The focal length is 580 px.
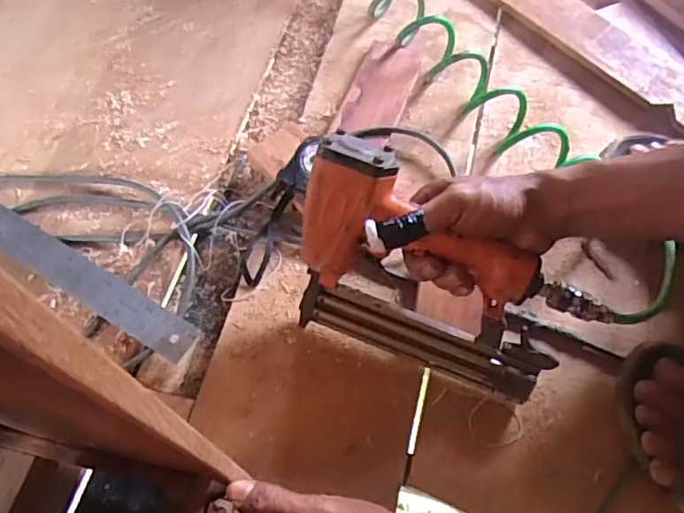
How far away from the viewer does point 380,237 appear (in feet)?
1.44

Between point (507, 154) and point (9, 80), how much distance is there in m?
0.55

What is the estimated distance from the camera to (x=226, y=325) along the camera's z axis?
0.54m

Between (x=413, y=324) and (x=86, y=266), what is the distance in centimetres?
31.2

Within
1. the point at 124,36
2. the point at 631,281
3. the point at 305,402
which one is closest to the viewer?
the point at 305,402

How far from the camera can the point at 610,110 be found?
25.82 inches

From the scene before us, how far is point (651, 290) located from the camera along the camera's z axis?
1.876 feet

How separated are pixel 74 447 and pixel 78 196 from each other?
25.8cm

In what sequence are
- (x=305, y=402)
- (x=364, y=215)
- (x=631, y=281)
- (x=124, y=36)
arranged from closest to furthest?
(x=364, y=215) < (x=305, y=402) < (x=631, y=281) < (x=124, y=36)

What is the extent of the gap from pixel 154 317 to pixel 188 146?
0.20m

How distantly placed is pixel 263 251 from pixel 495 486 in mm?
294

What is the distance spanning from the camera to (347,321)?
1.687ft

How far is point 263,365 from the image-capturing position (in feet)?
1.71

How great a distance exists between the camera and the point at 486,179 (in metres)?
0.44

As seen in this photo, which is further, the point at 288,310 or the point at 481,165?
the point at 481,165

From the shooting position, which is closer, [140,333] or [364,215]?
[364,215]

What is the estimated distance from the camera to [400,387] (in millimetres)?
524

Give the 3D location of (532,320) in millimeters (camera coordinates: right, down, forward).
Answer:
(176, 59, 540)

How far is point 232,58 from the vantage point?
2.220 ft

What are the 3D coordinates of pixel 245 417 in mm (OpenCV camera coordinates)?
(-83, 139, 506)

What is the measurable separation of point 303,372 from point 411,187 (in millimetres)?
227

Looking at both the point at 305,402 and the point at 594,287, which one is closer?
the point at 305,402

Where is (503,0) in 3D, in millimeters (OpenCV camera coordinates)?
(195, -311, 708)
